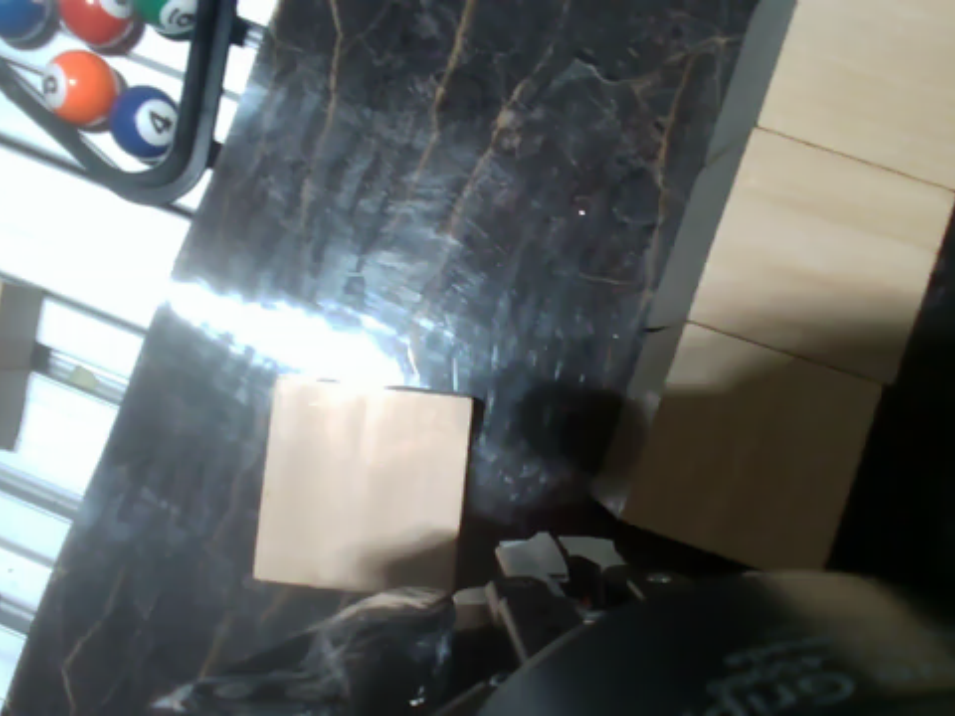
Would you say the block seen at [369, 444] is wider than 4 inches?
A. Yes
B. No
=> B.
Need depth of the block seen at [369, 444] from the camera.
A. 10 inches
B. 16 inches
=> A.
